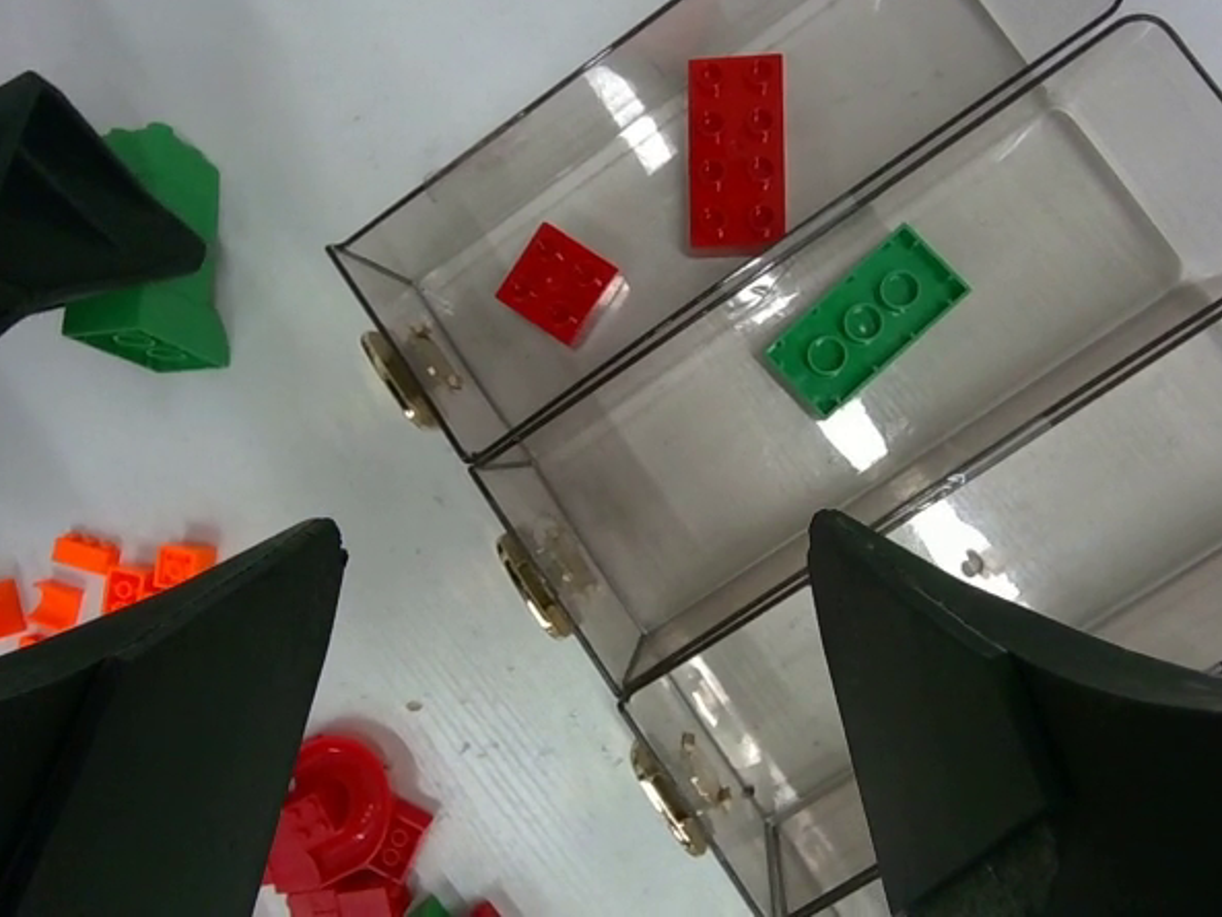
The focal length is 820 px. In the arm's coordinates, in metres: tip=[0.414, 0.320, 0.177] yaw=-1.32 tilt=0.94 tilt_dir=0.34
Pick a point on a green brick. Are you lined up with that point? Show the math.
Green brick: pixel (901, 287)
Spot straight below the gripper: (636, 505)
Gap right in the image ≈ 0.091 m
Gap up in the image ≈ 0.073 m
Image right, in the arm's axes = (cos(yaw), sin(yaw)) = (cos(-1.32), sin(-1.32)) = (0.248, -0.969)
Image up, in the arm's axes = (-sin(yaw), cos(yaw)) = (0.969, 0.248)
Move = gap right × image right + gap up × image up = 0.091 × (0.248, -0.969) + 0.073 × (0.969, 0.248) = (0.093, -0.070) m
New position = tip + move = (0.414, 0.320) + (0.093, -0.070) = (0.507, 0.250) m
Distance to move = √(0.093² + (-0.070)²) = 0.116 m
Lined up (within 0.02 m)? 0.116 ≥ 0.02, so no
